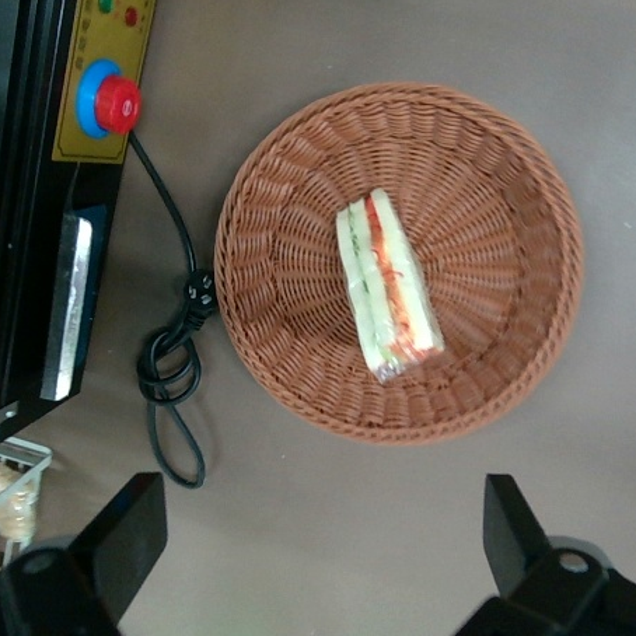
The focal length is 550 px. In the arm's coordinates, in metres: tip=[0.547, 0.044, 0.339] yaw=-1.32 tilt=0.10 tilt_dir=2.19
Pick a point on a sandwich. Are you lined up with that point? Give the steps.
Sandwich: pixel (388, 290)
Going straight down, the gripper lands at: (380, 317)
Offset right in the image ≈ 0.005 m
Offset up in the image ≈ 0.016 m
Image right, in the arm's axes = (cos(yaw), sin(yaw)) = (cos(-1.32), sin(-1.32)) = (0.248, -0.969)
Image up, in the arm's axes = (-sin(yaw), cos(yaw)) = (0.969, 0.248)
Move = offset right × image right + offset up × image up = 0.005 × (0.248, -0.969) + 0.016 × (0.969, 0.248) = (0.017, -0.001) m
Target = tip + move = (0.547, 0.044) + (0.017, -0.001) = (0.564, 0.043) m
Distance to move = √(0.017² + (-0.001)²) = 0.017 m
Lined up (within 0.02 m)? 0.017 < 0.02, so yes
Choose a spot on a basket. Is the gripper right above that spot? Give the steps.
Basket: pixel (269, 216)
Going straight down, the gripper lands at: (380, 317)
Offset right in the image ≈ -0.101 m
Offset up in the image ≈ 0.067 m
Image right, in the arm's axes = (cos(yaw), sin(yaw)) = (cos(-1.32), sin(-1.32)) = (0.248, -0.969)
Image up, in the arm's axes = (-sin(yaw), cos(yaw)) = (0.969, 0.248)
Move = offset right × image right + offset up × image up = -0.101 × (0.248, -0.969) + 0.067 × (0.969, 0.248) = (0.040, 0.114) m
Target = tip + move = (0.547, 0.044) + (0.040, 0.114) = (0.587, 0.158) m
Distance to move = √(0.040² + 0.114²) = 0.121 m
Lined up (within 0.02 m)? 0.121 ≥ 0.02, so no
